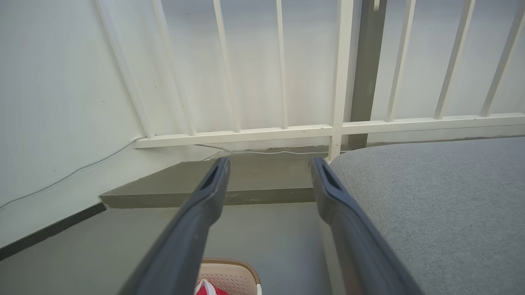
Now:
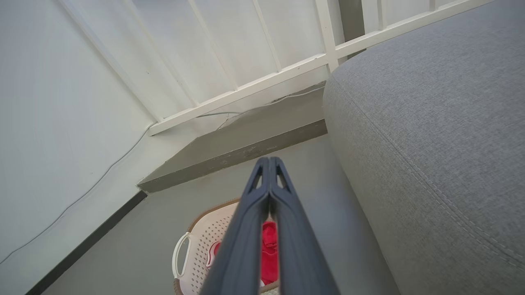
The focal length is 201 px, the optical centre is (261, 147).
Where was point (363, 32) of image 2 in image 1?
[369, 117]
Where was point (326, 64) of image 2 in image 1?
[330, 135]
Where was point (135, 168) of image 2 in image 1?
[105, 177]
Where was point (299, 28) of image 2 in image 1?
[313, 93]
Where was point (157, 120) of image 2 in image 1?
[147, 135]
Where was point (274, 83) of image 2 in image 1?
[276, 138]
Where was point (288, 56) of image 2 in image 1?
[296, 114]
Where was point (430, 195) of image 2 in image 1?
out of view
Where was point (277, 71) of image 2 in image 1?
[282, 127]
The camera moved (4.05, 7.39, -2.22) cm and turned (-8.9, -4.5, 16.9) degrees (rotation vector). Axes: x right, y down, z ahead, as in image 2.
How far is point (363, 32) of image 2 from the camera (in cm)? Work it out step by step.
In image 1: (369, 117)
Lens distortion: small
Without the rotation = (369, 117) rotated by (8.9, 4.5, -16.9) degrees = (376, 46)
Parallax in y = 46 − 32 = 14 px
Pixels from centre = 46 − 147 = -101 px
Depth = (focal length × move down − pixels from centre × move ahead) ÷ parallax = (201 × 7.39 − (-101) × (-2.22)) ÷ 14 = (1485.39 − 224.22) ÷ 14 = 1261.17 ÷ 14 = 90.1 cm
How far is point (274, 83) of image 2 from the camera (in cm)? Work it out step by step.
In image 1: (276, 138)
Lens distortion: small
Without the rotation = (276, 138) rotated by (8.9, 4.5, -16.9) degrees = (284, 100)
Parallax in y = 100 − 83 = 17 px
Pixels from centre = 100 − 147 = -47 px
Depth = (focal length × move down − pixels from centre × move ahead) ÷ parallax = (201 × 7.39 − (-47) × (-2.22)) ÷ 17 = (1485.39 − 104.34) ÷ 17 = 1381.05 ÷ 17 = 81.2 cm
